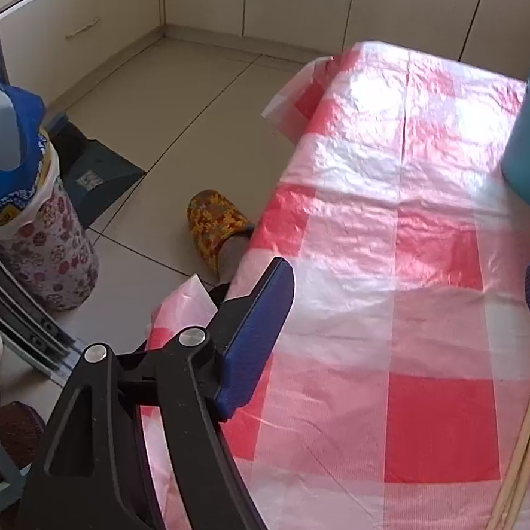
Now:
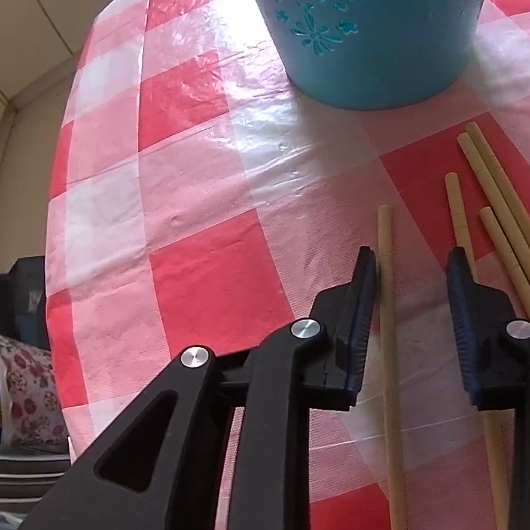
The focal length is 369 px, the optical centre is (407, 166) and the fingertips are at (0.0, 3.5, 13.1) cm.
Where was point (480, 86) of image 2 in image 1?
out of view
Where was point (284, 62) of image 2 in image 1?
[504, 163]
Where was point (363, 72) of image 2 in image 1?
out of view
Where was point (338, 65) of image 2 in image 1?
out of view
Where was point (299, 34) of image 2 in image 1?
out of view
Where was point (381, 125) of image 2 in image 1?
out of view
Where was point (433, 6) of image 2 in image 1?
out of view
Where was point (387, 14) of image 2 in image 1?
out of view
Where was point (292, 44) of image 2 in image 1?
[529, 157]
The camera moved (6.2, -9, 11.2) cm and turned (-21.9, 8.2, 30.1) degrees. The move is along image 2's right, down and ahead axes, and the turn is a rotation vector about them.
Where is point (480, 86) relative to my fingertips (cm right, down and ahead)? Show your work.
Same point in image 1: out of view, so can't triangulate
Depth ≈ 17.6 cm
Right of the camera = (x - centre x) * depth / focal length = (480 - 407) * 17.6 / 369 = 3.5 cm
Down from the camera = (y - centre y) * depth / focal length = (86 - 166) * 17.6 / 369 = -3.8 cm
From the fingertips = (right, down, depth) - fingertips = (3.5, -3.8, 17.6) - (0.0, 3.5, 13.1) = (3.5, -7.3, 4.5) cm
If I closed now, would that point be between the fingertips? no
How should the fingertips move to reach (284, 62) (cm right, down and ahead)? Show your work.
Same point in image 1: (504, 163)
Lens distortion: too large to triangulate
Depth ≈ 16.6 cm
Right of the camera ≈ -5.9 cm
Down from the camera ≈ -5.0 cm
From the fingertips = (right, down, depth) - fingertips = (-5.9, -5.0, 16.6) - (0.0, 3.5, 13.1) = (-5.9, -8.5, 3.5) cm
If I closed now, would that point be between the fingertips? no
